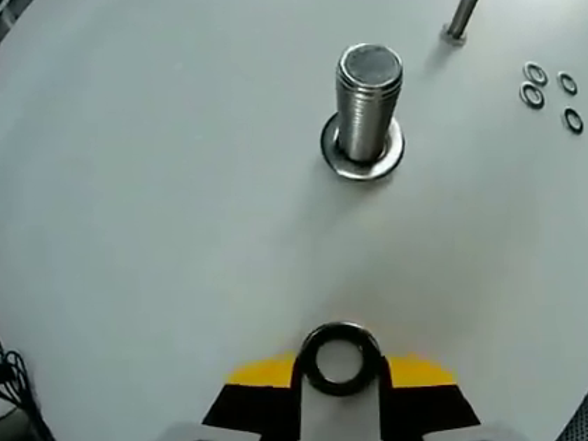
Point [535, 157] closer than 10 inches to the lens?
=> yep
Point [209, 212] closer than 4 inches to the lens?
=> nope
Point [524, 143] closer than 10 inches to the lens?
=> yep
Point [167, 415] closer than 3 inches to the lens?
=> nope
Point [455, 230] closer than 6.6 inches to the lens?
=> yep
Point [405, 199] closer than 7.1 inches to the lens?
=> yep
